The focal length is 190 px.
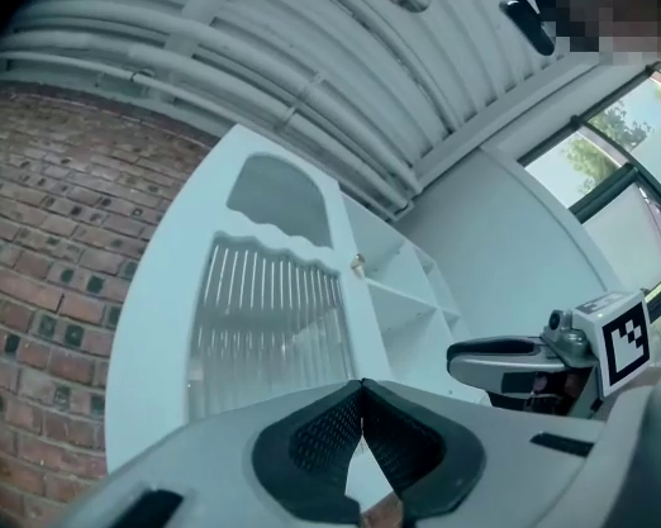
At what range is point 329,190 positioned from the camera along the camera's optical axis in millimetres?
468

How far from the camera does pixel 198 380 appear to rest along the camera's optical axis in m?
0.118

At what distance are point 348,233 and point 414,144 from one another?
4.845 ft

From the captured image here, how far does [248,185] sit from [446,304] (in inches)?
35.19

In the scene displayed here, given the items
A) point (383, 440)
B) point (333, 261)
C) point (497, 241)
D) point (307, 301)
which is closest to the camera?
point (383, 440)

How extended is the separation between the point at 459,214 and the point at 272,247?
1383 millimetres

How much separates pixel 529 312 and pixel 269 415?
48.05 inches

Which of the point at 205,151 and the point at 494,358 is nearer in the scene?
the point at 494,358

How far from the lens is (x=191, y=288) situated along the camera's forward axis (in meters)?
0.153

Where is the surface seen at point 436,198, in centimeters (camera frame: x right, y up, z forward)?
(82.0, 54.3, 135.9)

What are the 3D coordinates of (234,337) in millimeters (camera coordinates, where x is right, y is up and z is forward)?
(-89, -65, 160)

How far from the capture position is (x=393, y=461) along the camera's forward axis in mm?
58

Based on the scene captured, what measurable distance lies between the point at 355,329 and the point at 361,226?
472mm

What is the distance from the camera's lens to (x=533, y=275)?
69.6cm

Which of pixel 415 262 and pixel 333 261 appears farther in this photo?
pixel 415 262

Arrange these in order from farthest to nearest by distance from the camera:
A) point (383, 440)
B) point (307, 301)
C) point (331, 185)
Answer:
1. point (331, 185)
2. point (307, 301)
3. point (383, 440)

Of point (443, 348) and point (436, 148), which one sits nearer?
point (443, 348)

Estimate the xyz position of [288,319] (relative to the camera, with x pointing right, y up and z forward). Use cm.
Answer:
(-4.8, -6.1, 20.7)

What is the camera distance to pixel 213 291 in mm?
171

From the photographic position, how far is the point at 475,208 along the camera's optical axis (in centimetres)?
108.0

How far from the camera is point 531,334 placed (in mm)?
621

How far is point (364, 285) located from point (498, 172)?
4.802 feet

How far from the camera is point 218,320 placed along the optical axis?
0.159 m
